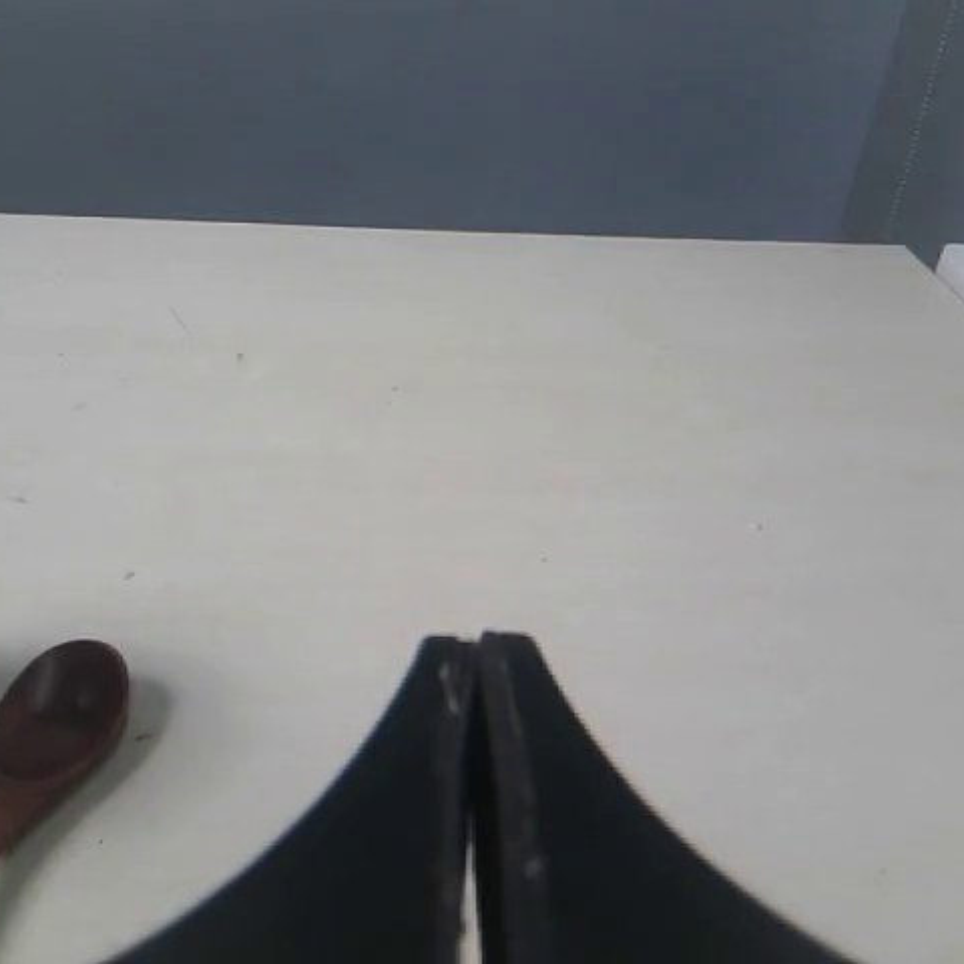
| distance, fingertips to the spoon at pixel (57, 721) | 24 cm |
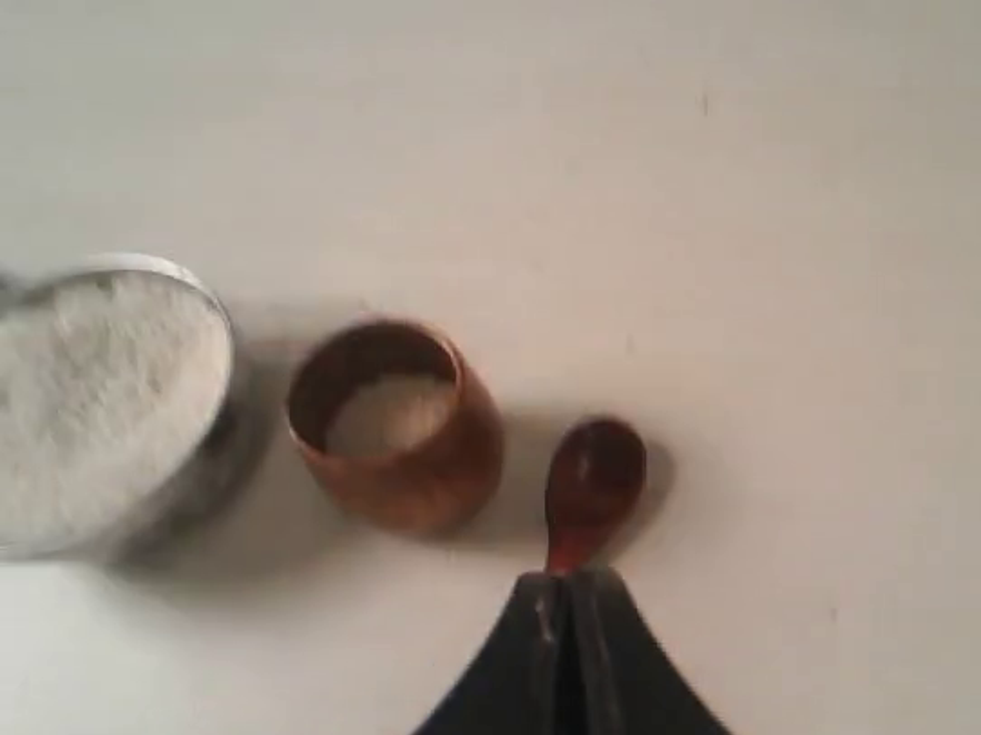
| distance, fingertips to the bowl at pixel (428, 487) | 21 cm |
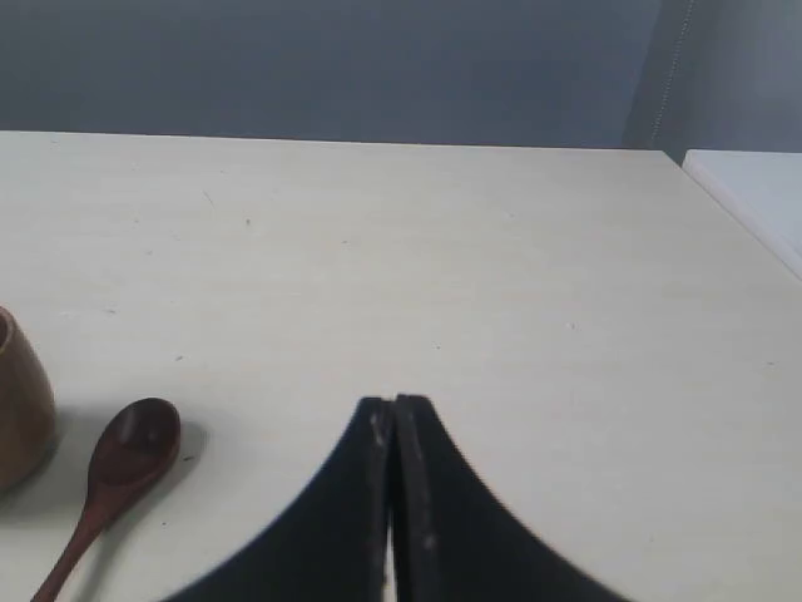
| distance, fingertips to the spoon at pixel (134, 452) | 23 cm |
